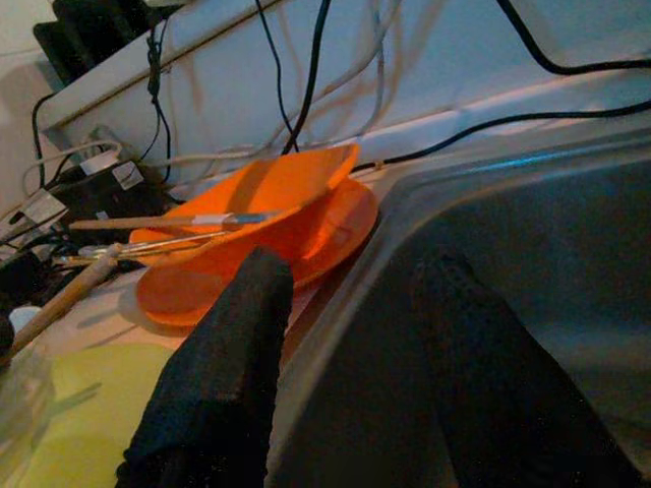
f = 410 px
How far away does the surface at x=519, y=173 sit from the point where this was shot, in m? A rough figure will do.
Around 0.32m.
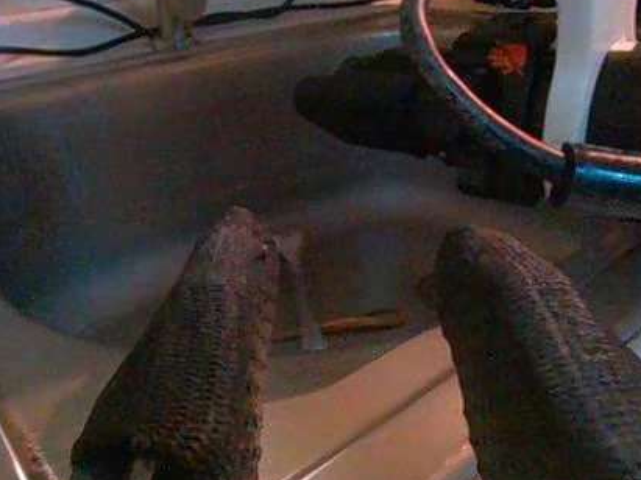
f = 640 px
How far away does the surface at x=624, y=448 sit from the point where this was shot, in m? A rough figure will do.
Around 0.06m.
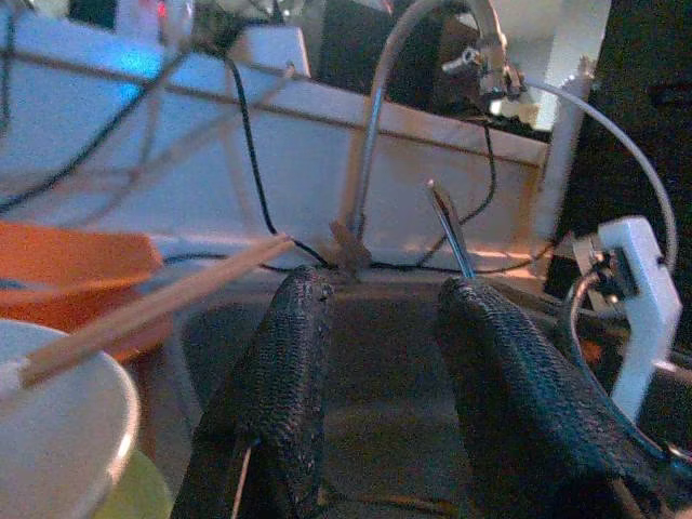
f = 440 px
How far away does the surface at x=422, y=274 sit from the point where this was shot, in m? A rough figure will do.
Around 0.64m.
